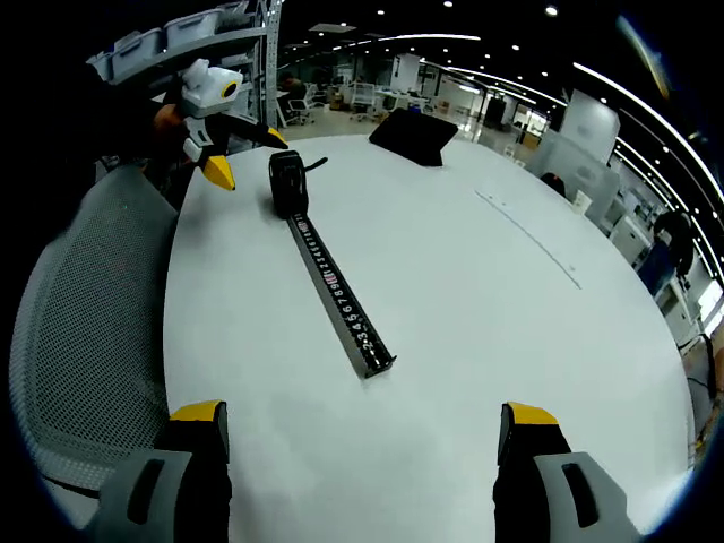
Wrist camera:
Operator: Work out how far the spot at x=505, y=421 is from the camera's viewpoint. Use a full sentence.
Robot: The spot at x=505, y=421 appears at a camera distance of 8.6 cm.
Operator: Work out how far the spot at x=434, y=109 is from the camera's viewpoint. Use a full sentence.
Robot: The spot at x=434, y=109 appears at a camera distance of 414.2 cm.
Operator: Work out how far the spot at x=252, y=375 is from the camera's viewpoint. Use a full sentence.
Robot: The spot at x=252, y=375 appears at a camera distance of 17.4 cm.
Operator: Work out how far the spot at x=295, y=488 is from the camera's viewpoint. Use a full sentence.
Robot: The spot at x=295, y=488 appears at a camera distance of 12.2 cm.
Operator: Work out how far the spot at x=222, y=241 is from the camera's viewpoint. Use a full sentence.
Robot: The spot at x=222, y=241 appears at a camera distance of 27.2 cm.
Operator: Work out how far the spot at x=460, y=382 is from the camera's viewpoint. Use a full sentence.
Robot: The spot at x=460, y=382 appears at a camera distance of 18.5 cm.
